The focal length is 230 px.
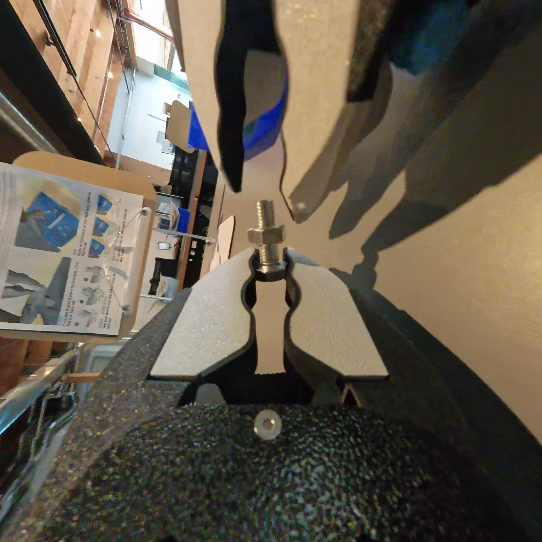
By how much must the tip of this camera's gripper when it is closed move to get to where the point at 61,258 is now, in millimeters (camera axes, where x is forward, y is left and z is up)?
(279, 388, 11)

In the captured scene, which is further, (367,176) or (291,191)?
(367,176)

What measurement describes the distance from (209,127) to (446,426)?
137 mm

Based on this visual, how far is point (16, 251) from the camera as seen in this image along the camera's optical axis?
0.401 metres

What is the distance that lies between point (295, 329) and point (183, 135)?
7.235 ft

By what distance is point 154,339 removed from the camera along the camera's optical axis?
0.072 m

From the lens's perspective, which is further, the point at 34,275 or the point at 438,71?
the point at 34,275

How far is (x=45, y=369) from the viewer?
4536 millimetres

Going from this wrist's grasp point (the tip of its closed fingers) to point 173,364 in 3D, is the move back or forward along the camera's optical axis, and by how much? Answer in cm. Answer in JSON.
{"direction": "back", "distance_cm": 7.7}

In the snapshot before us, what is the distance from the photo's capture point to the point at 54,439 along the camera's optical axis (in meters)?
4.978

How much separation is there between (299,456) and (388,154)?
0.467ft

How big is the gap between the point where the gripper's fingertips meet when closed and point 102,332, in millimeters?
459

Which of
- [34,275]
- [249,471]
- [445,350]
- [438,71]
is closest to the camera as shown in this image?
[249,471]

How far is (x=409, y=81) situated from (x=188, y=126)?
2.151 metres

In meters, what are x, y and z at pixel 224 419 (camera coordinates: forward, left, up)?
(0.050, 0.010, -0.033)

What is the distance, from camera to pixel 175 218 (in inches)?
74.46

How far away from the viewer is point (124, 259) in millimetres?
451

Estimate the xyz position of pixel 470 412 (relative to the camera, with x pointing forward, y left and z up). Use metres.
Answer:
(0.076, -0.067, -0.047)

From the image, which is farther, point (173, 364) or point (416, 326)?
point (416, 326)

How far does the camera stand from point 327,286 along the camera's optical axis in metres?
0.096

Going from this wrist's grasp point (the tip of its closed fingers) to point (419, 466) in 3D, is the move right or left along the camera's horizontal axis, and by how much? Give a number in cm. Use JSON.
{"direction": "right", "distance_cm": 2.9}

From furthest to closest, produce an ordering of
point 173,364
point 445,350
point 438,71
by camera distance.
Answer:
1. point 438,71
2. point 445,350
3. point 173,364

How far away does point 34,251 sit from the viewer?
40.9 cm

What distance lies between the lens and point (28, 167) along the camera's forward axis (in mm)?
408

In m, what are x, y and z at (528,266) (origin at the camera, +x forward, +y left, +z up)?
(0.070, -0.079, 0.001)

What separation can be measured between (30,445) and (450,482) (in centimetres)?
739.6

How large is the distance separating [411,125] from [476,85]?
2.7 cm
